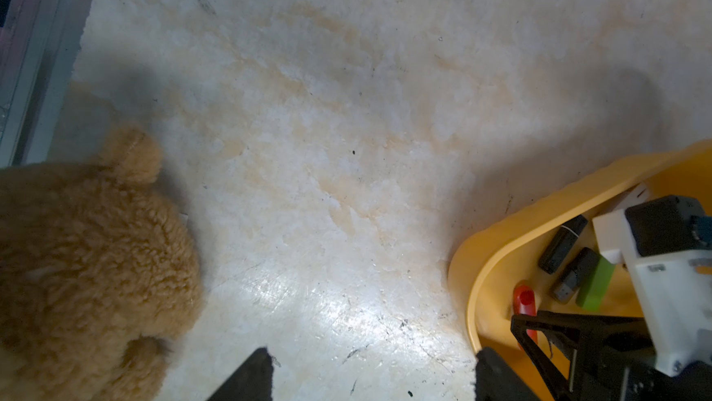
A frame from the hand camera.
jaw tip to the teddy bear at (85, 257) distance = 155 mm
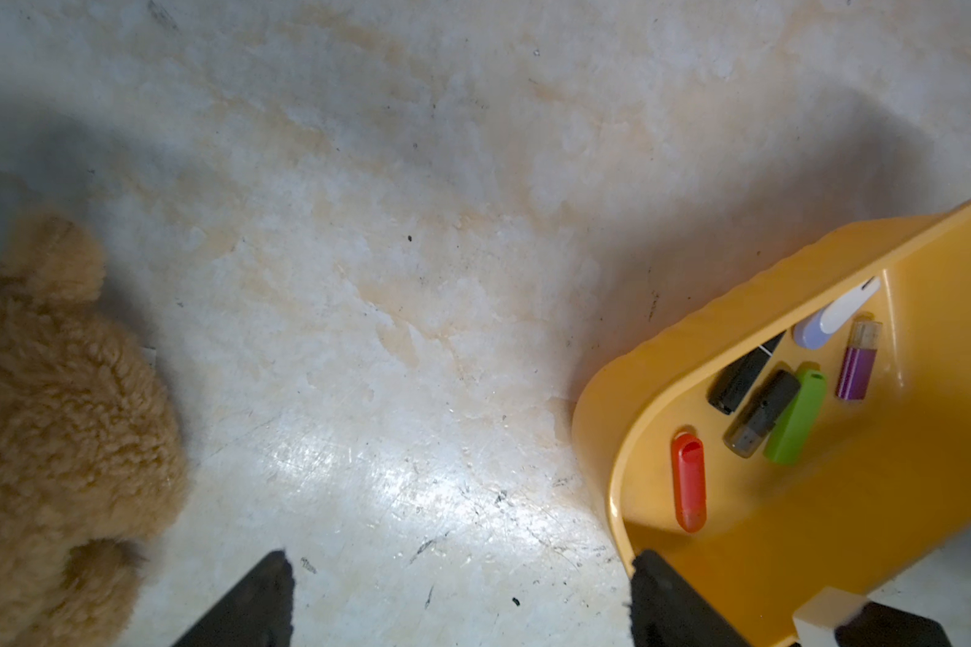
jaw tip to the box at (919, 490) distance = 277 mm
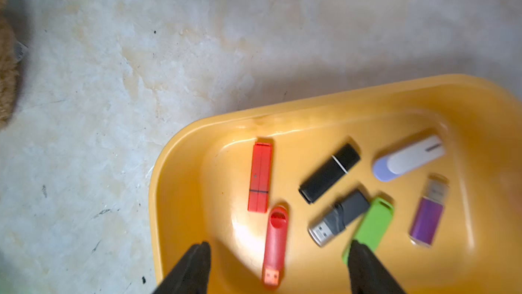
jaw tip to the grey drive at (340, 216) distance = 123 mm
